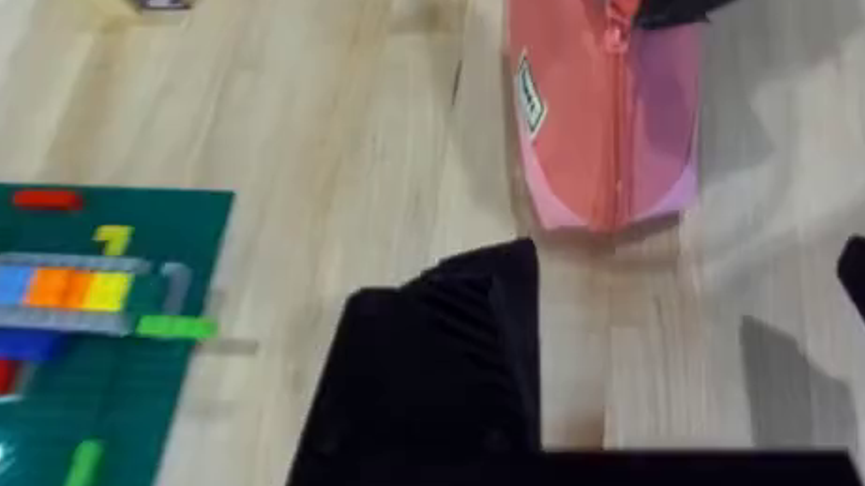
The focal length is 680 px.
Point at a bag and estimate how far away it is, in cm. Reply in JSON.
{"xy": [605, 72], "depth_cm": 26.0}
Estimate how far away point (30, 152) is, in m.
0.389
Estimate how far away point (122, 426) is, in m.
0.319
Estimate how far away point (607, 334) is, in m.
0.325
